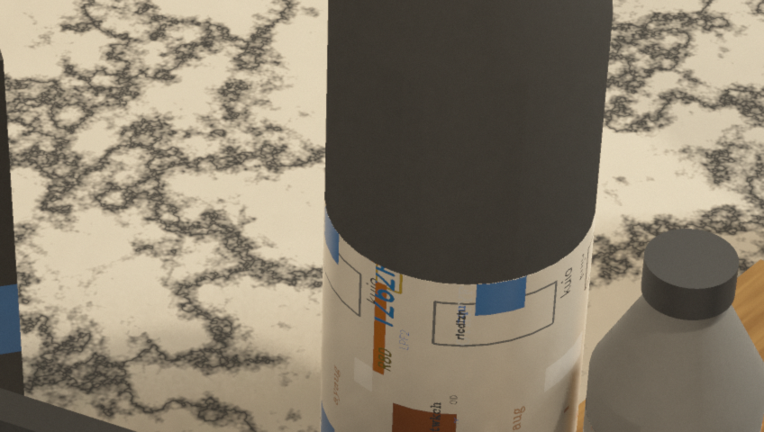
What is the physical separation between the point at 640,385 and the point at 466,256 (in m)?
0.073

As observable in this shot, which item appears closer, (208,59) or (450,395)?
(450,395)

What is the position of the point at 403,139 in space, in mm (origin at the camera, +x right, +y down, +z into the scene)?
(6, -23, 934)

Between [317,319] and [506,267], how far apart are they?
23.6cm

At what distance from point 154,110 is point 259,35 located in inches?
2.76

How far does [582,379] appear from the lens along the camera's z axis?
1164 mm

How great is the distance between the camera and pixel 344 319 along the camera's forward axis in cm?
99.8

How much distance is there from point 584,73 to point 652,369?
105 millimetres

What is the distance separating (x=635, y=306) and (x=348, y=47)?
0.133 metres

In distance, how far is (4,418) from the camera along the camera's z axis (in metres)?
0.961

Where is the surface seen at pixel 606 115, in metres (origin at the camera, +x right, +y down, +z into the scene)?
(0.095, -0.042, 1.296)

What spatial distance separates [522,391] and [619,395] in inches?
1.33

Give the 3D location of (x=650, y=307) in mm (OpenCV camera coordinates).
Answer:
(85, 29, 977)

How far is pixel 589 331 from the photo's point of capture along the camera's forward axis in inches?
46.69

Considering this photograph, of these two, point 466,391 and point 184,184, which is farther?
point 184,184

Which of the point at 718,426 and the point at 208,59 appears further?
the point at 208,59

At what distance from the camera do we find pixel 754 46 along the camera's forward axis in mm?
1338

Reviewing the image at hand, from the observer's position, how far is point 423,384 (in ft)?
3.251

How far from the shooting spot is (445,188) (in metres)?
0.940

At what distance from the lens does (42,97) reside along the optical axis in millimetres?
1295

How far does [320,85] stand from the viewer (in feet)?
4.289
